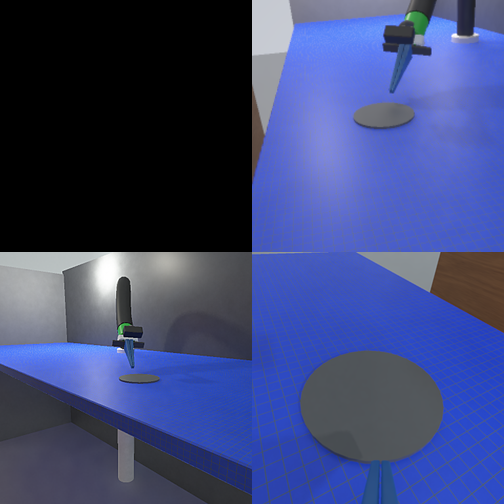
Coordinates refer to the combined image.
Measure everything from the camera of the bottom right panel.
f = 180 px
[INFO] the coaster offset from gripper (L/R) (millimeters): left by 6
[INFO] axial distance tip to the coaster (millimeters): 49
